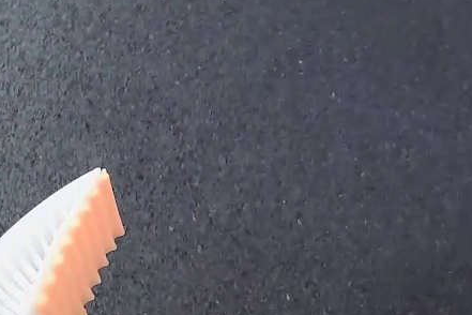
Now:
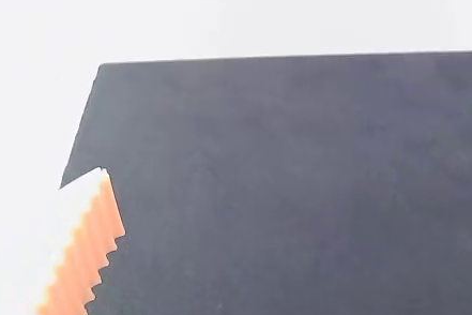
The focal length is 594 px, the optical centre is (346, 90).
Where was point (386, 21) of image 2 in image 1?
out of view
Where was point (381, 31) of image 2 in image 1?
out of view
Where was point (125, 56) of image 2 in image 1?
out of view
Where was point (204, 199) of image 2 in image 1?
out of view
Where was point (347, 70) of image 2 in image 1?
out of view
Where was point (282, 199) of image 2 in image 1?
out of view
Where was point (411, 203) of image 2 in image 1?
out of view
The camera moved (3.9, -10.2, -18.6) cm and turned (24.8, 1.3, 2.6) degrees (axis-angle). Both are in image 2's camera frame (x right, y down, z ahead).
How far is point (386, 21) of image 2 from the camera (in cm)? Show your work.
Same point in image 1: out of view, so can't triangulate
Depth ≈ 91.7 cm
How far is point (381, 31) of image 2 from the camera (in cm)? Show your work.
Same point in image 1: out of view, so can't triangulate
Depth ≈ 88.8 cm
